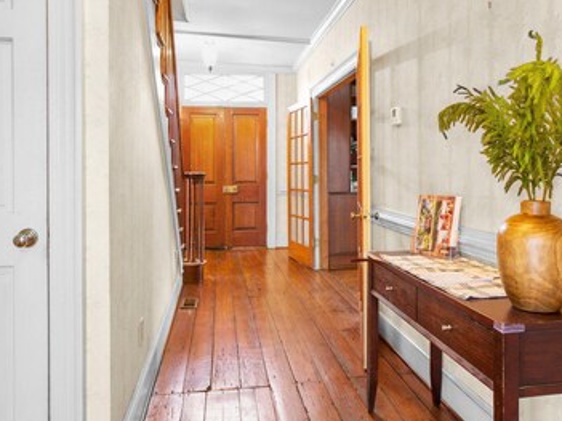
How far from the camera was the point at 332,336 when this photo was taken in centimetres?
327

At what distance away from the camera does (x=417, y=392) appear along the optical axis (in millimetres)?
2470

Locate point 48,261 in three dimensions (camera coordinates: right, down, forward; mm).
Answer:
(-772, 167, 1661)

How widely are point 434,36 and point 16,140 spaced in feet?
6.41

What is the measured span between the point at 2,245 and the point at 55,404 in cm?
56

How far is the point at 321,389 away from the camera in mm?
2519

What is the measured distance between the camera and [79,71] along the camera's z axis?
5.32 ft

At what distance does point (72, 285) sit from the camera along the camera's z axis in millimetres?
1663

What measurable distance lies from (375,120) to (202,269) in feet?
8.81

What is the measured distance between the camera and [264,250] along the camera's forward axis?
22.5ft

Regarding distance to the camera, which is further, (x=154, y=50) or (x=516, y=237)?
(x=154, y=50)

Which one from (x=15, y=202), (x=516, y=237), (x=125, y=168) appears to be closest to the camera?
(x=516, y=237)

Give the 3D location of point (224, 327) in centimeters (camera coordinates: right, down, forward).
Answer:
(-39, 84, 352)

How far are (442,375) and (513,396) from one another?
1.20 meters

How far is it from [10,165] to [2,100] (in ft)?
0.71

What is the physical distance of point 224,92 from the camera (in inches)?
275

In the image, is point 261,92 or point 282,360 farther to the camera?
point 261,92

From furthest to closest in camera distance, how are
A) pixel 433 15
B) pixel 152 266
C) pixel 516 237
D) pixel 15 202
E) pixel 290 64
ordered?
1. pixel 290 64
2. pixel 152 266
3. pixel 433 15
4. pixel 15 202
5. pixel 516 237

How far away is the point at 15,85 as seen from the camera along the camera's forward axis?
1614mm

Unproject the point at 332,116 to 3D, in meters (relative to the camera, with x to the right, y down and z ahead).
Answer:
(0.61, -1.11, 5.45)

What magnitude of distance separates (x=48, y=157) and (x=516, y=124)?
1.48 m

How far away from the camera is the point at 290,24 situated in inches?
191

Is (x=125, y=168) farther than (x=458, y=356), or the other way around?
(x=125, y=168)
